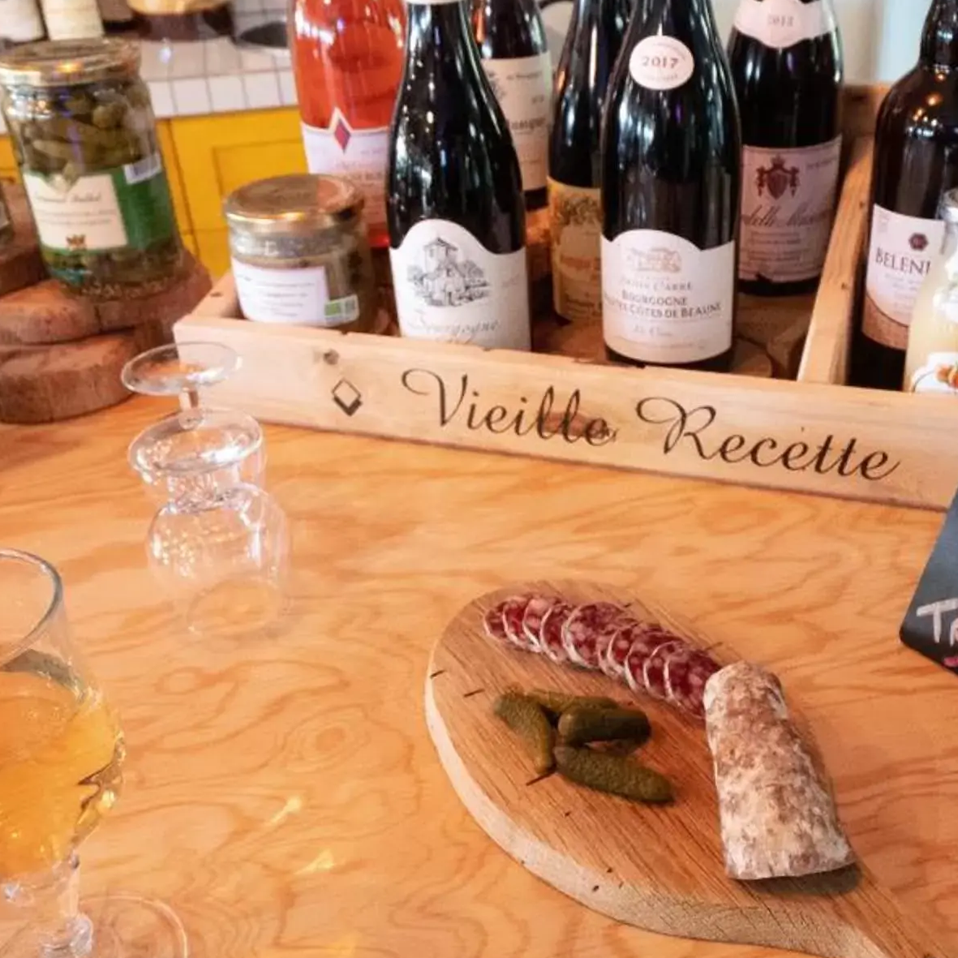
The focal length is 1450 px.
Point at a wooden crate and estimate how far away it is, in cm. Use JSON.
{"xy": [629, 401], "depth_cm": 72.3}
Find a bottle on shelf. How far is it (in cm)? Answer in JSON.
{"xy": [668, 136], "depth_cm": 75.2}
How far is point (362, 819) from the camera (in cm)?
54.7
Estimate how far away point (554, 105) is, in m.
0.925
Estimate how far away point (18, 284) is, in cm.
83.2
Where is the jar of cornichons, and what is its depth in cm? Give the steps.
Location: (92, 165)
Edges: (50, 41), (133, 292)
Apparent span = sqrt((133 - 50)**2 + (292 - 41)**2) = 264 px
True span ~ 13.9 cm
Depth = focal length * true span / apparent span = 1450 * 13.9 / 264 = 76.3 cm
